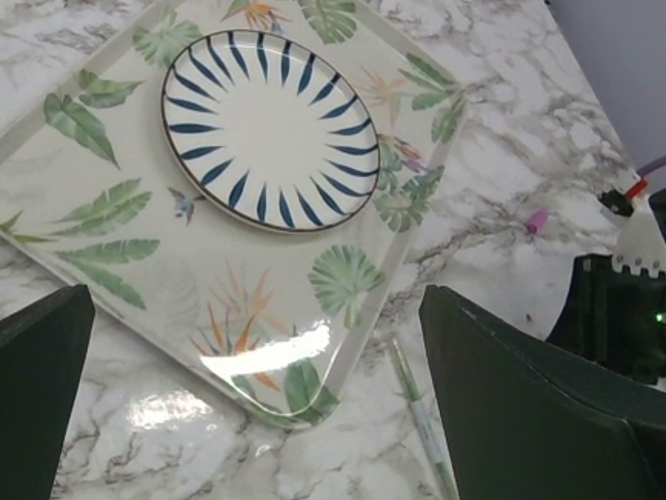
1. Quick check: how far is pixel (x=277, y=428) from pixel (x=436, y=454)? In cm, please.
~13.4 centimetres
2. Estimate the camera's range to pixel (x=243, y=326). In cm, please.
The depth is 44.4 centimetres.
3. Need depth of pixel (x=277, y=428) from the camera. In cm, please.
I'd say 43.1 centimetres.
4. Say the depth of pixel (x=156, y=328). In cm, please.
Estimated at 41.2 centimetres.
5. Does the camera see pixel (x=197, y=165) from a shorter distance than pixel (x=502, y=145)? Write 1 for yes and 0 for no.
1
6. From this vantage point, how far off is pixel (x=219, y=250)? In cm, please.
45.8 centimetres, roughly.
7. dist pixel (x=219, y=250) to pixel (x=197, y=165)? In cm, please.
Somewhere around 6.9 centimetres.
